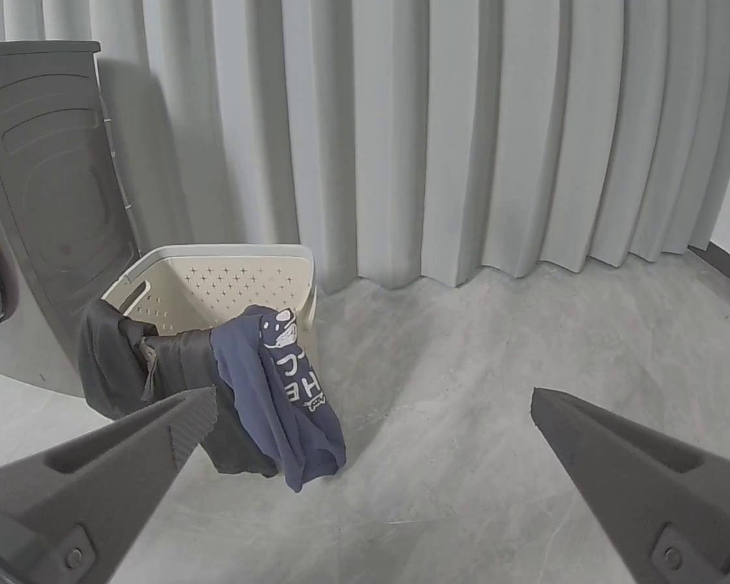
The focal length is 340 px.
sensor-to-point [329, 94] distance: 76.9 cm.
Distance (point [607, 272], point [314, 427]): 119.1 cm.
point [680, 249] → point [78, 292] length: 206.9 cm.
